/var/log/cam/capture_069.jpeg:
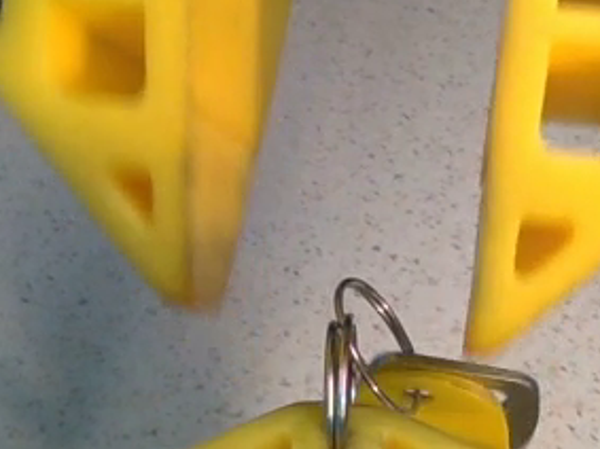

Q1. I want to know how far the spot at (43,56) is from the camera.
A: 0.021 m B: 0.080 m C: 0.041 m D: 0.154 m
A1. B

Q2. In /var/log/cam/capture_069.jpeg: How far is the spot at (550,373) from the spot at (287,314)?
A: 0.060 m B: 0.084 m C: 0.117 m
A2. C

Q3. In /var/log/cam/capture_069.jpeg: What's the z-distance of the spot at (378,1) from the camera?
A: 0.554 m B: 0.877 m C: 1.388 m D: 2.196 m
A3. A

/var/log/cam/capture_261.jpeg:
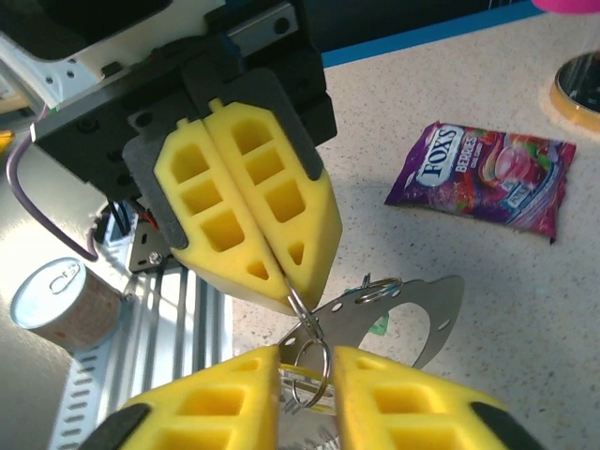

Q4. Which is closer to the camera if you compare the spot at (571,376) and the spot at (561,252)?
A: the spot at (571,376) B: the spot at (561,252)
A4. A

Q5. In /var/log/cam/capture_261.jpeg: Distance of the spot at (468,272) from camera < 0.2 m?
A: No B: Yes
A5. A

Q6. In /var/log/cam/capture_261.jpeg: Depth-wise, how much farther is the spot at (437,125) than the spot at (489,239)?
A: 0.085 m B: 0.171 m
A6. A

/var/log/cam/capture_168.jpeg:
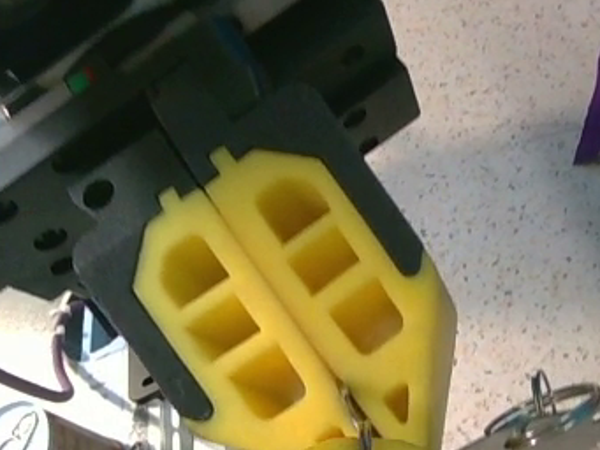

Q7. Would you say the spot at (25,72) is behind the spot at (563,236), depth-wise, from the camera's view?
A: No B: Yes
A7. A

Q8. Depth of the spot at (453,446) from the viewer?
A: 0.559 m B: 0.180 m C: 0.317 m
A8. C

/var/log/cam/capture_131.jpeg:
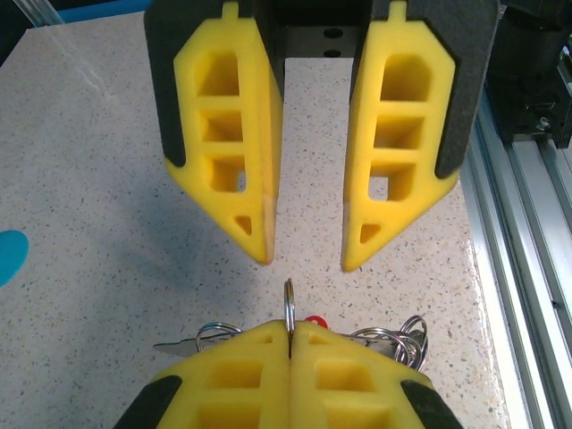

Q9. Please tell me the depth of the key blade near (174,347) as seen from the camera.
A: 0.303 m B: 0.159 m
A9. A

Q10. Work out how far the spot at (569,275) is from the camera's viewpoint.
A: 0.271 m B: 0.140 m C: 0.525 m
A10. A

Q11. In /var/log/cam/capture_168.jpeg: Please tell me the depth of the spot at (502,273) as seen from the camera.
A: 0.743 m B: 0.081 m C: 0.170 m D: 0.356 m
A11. D

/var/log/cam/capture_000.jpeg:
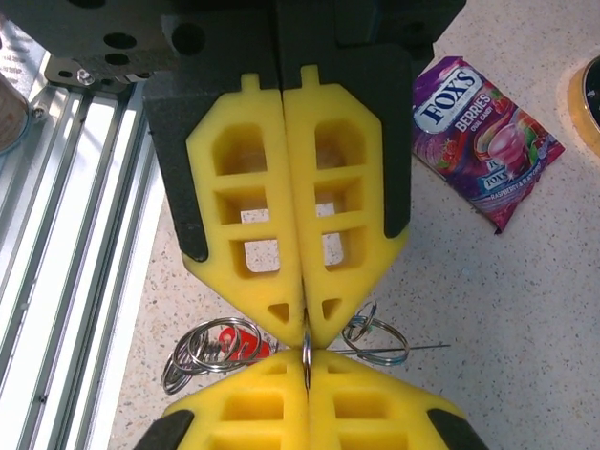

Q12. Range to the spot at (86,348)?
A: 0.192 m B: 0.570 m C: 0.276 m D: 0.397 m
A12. C

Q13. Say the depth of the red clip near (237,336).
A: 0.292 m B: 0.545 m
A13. A

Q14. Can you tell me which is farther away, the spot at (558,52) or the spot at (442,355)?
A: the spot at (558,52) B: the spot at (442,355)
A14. A

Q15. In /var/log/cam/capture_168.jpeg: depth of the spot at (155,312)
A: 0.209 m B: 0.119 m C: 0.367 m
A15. B

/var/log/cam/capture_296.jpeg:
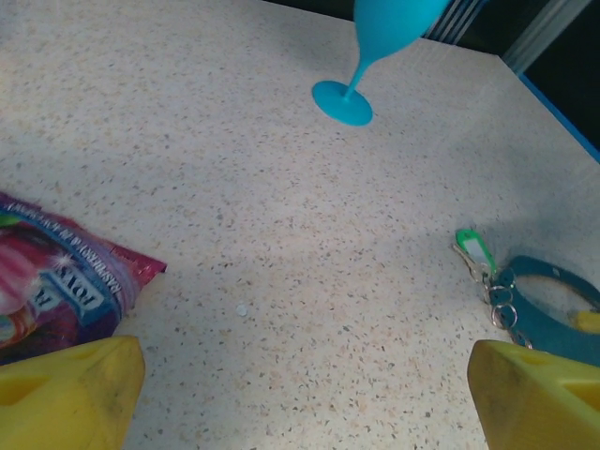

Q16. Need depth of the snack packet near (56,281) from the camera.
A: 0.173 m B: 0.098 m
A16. A

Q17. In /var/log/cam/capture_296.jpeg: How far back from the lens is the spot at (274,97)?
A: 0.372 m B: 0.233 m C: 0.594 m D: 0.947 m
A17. A

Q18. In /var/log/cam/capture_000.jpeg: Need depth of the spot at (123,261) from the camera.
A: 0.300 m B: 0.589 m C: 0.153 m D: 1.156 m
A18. A

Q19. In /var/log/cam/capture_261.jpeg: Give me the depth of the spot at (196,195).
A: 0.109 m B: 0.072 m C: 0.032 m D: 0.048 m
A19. A

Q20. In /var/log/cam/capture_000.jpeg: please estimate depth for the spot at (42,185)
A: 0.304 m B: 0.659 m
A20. A

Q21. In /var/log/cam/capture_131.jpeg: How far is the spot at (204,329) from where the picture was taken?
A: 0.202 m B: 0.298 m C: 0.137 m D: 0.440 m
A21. B

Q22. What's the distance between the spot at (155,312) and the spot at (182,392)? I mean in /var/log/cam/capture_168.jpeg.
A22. 0.014 m

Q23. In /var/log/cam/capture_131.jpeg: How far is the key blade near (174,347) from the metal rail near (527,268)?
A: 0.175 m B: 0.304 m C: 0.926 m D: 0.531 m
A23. B

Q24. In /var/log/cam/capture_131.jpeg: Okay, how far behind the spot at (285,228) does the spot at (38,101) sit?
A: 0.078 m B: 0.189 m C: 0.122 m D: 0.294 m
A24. B

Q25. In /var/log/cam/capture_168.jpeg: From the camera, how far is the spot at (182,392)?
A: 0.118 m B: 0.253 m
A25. A

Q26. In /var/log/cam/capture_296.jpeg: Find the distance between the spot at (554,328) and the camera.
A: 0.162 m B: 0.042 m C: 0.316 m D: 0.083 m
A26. C

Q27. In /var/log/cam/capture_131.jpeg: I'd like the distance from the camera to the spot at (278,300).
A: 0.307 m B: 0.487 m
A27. A

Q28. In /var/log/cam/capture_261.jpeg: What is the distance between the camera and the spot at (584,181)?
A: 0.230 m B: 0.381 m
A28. B

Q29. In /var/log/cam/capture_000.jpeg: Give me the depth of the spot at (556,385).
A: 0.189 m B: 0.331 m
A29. B

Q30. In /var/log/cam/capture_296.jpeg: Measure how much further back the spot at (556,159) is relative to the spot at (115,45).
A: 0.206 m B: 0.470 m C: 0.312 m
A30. A

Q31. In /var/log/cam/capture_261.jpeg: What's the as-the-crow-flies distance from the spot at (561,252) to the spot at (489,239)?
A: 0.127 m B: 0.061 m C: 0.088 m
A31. B

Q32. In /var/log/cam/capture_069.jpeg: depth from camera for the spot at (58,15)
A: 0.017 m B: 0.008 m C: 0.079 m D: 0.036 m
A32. C

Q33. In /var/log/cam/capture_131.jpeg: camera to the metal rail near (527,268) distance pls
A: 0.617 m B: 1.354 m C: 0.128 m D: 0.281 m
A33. D

